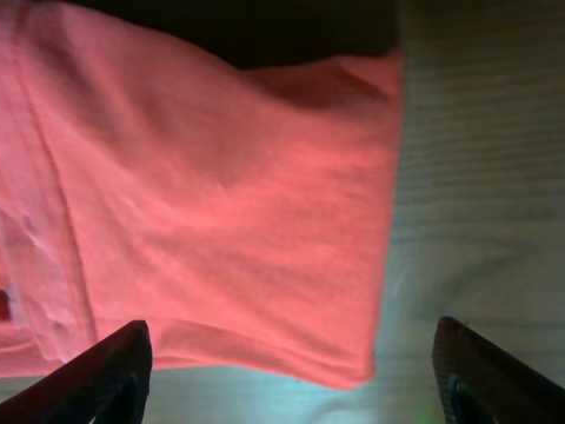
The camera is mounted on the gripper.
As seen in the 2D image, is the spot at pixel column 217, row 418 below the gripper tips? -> Yes.
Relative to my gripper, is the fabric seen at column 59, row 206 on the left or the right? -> Left!
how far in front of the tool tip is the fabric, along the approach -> Something like 0.083 m.
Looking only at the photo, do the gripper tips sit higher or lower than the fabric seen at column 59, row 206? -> The gripper tips are lower in the photo.
